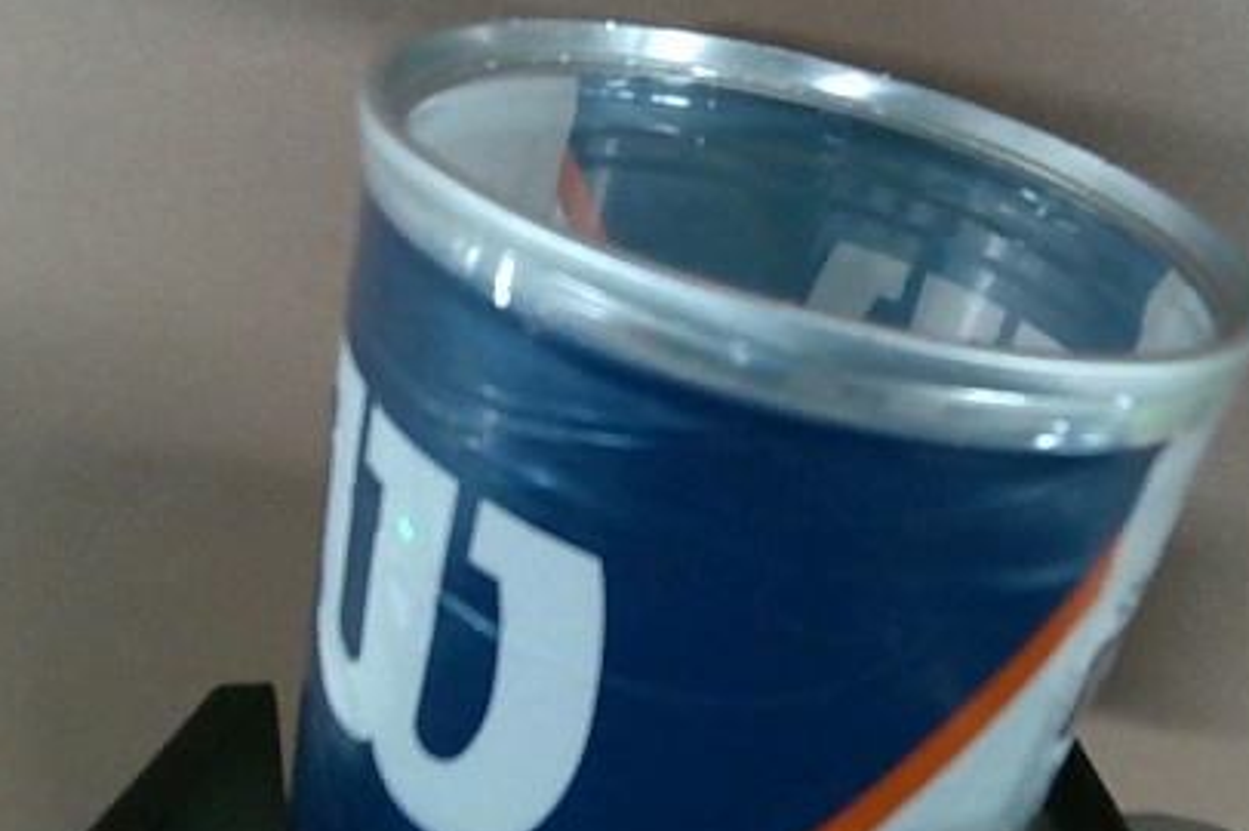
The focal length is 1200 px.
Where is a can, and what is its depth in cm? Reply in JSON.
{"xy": [733, 570], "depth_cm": 8.9}
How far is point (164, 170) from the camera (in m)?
0.150
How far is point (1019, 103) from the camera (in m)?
0.129
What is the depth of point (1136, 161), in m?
0.129
